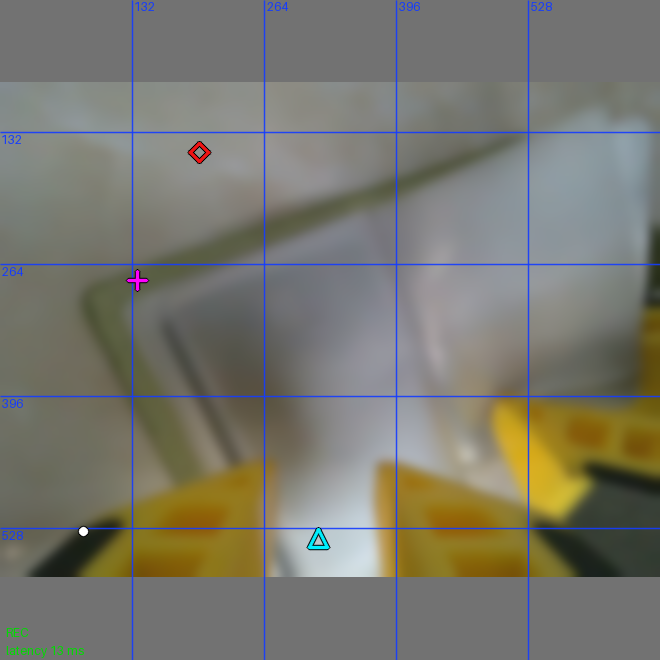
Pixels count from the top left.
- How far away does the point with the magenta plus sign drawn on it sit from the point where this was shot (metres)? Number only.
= 0.098
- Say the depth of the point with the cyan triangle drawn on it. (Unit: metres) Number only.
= 0.129
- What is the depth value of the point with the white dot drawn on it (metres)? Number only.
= 0.061
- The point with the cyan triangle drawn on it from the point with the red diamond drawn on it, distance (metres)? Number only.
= 0.118
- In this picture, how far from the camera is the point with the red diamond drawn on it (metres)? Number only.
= 0.102
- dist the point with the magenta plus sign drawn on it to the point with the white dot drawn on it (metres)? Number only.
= 0.058
